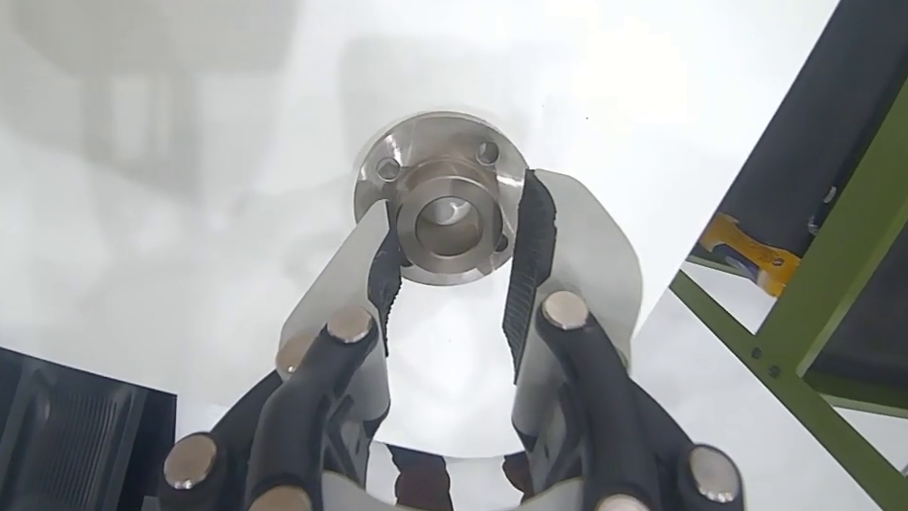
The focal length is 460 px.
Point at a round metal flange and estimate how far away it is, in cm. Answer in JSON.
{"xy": [453, 175], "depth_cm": 12.6}
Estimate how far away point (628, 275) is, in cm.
9.8
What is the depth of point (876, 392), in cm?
44.7
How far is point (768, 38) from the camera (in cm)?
13.6
